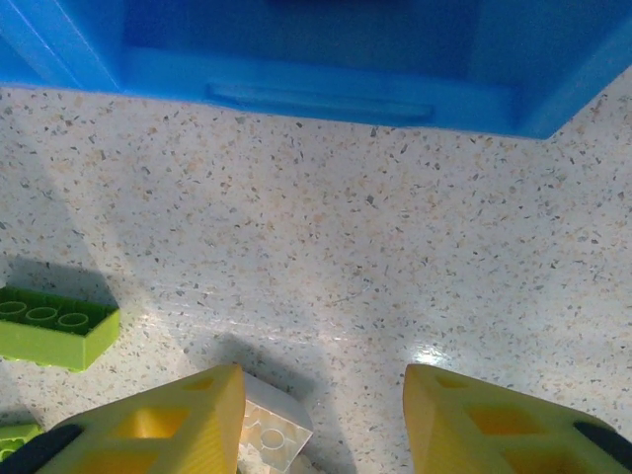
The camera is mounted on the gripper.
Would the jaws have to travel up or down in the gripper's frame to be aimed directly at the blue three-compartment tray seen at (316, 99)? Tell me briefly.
It's up.
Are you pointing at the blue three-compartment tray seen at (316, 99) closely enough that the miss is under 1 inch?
no
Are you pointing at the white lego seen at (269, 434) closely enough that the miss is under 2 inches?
no
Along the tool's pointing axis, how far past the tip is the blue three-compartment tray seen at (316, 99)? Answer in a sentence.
The fingertips would draw even with the blue three-compartment tray seen at (316, 99) after a forward move of 2.6 inches.
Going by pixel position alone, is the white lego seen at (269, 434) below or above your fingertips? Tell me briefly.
In the shot, the white lego seen at (269, 434) is below the fingertips.
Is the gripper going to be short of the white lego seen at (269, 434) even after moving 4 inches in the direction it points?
no
